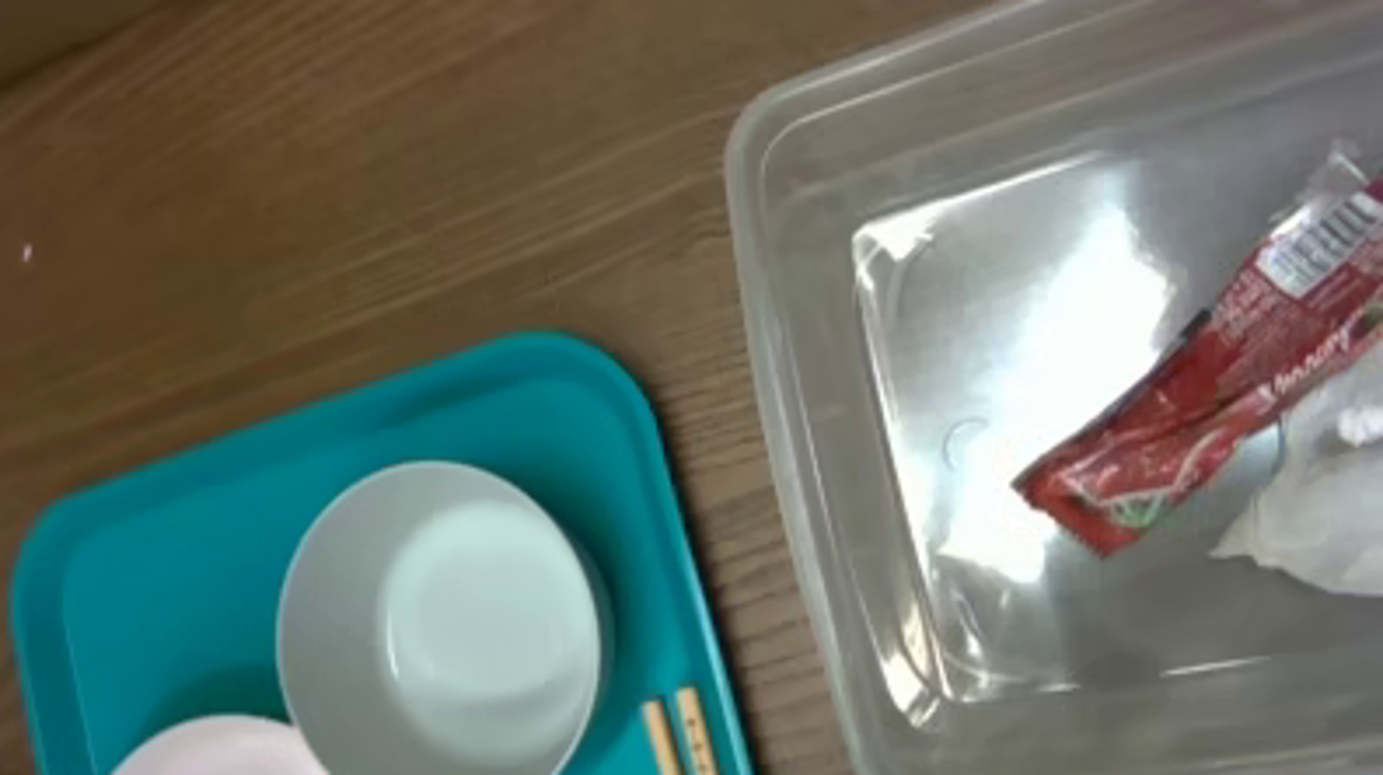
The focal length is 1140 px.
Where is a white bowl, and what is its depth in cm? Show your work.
Pixel: (434, 616)
Endpoints: (316, 521), (560, 766)
Span in the image = √((560 - 316)² + (766 - 521)²) = 346 px
True span ≈ 11.9 cm
Depth = focal length × true span / span in the image = 1140 × 11.9 / 346 = 39.2 cm
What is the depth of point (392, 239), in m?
0.437
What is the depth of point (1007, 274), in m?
0.357
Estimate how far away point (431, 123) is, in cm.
43.3
